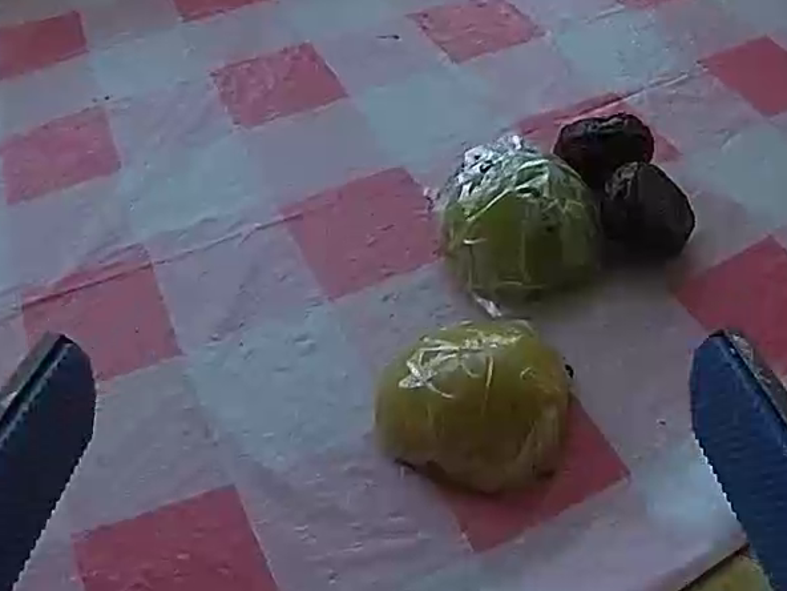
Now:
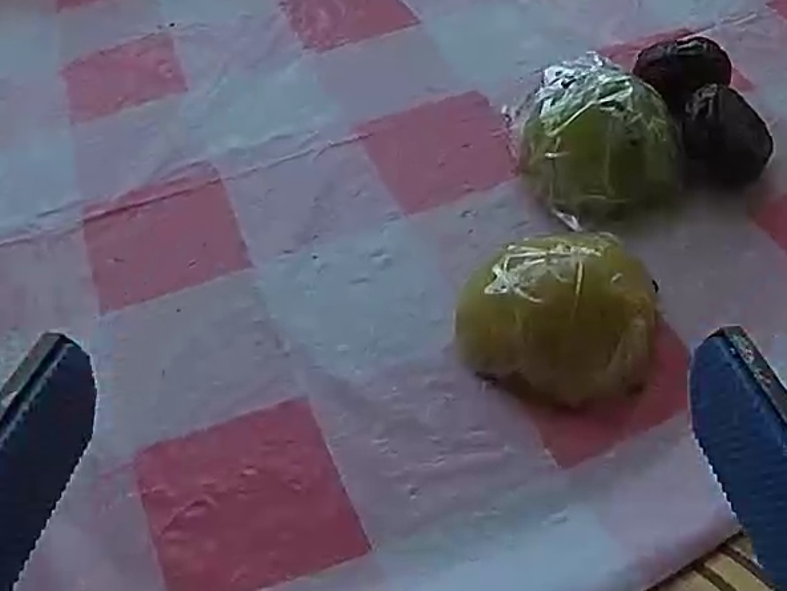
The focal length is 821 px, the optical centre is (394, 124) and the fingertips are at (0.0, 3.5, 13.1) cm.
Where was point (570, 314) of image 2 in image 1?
[480, 408]
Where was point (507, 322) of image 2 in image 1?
[419, 417]
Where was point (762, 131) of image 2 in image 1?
[683, 206]
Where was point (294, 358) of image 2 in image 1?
[222, 447]
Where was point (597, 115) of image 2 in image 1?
[513, 202]
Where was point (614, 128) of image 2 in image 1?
[530, 215]
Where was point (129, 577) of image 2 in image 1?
out of view
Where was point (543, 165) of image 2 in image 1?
[461, 251]
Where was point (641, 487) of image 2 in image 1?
[551, 573]
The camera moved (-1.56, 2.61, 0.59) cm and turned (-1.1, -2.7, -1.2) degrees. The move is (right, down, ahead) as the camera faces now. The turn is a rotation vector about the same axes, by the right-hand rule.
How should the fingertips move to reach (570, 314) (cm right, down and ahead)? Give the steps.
Same point in image 1: (480, 408)
Lens distortion: too large to triangulate
Estimated depth ≈ 22.7 cm
Right of the camera ≈ 5.0 cm
Down from the camera ≈ 5.4 cm
Offset = (right, down, depth) − fingertips = (5.0, 5.4, 22.7) − (0.0, 3.5, 13.1) = (5.0, 1.9, 9.6) cm
Between the fingers? no
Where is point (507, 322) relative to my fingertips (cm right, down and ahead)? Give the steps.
Same point in image 1: (419, 417)
Lens distortion: too large to triangulate
Estimated depth ≈ 23.3 cm
Right of the camera ≈ 3.3 cm
Down from the camera ≈ 5.8 cm
Offset = (right, down, depth) − fingertips = (3.3, 5.8, 23.3) − (0.0, 3.5, 13.1) = (3.3, 2.3, 10.2) cm
Between the fingers? no
